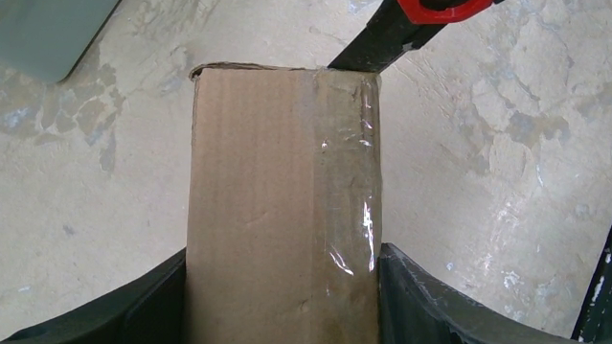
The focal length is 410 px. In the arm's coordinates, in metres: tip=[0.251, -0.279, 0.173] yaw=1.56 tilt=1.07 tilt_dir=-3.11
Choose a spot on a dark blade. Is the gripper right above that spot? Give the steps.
Dark blade: at (391, 35)
Going straight down, the gripper lands at: (292, 250)
Gap right in the picture ≈ 0.033 m
Gap up in the picture ≈ 0.057 m
Picture right, in the arm's axes = (cos(yaw), sin(yaw)) = (cos(1.56), sin(1.56)) = (0.011, 1.000)
Picture up, in the arm's axes = (-sin(yaw), cos(yaw)) = (-1.000, 0.011)
Move = gap right × picture right + gap up × picture up = 0.033 × (0.011, 1.000) + 0.057 × (-1.000, 0.011) = (-0.057, 0.034) m
New position = tip + move = (0.251, -0.279) + (-0.057, 0.034) = (0.194, -0.245) m
Distance to move = √((-0.057)² + 0.034²) = 0.066 m
Lined up (within 0.02 m)? 0.066 ≥ 0.02, so no
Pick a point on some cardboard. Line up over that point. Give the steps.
Cardboard: at (283, 226)
Going straight down, the gripper lands at: (292, 250)
Gap right in the picture ≈ 0.001 m
Gap up in the picture ≈ 0.005 m
Picture right, in the arm's axes = (cos(yaw), sin(yaw)) = (cos(1.56), sin(1.56)) = (0.011, 1.000)
Picture up, in the arm's axes = (-sin(yaw), cos(yaw)) = (-1.000, 0.011)
Move = gap right × picture right + gap up × picture up = 0.001 × (0.011, 1.000) + 0.005 × (-1.000, 0.011) = (-0.005, 0.001) m
New position = tip + move = (0.251, -0.279) + (-0.005, 0.001) = (0.246, -0.278) m
Distance to move = √((-0.005)² + 0.001²) = 0.005 m
Lined up to begin with (within 0.02 m)? 0.005 < 0.02, so yes
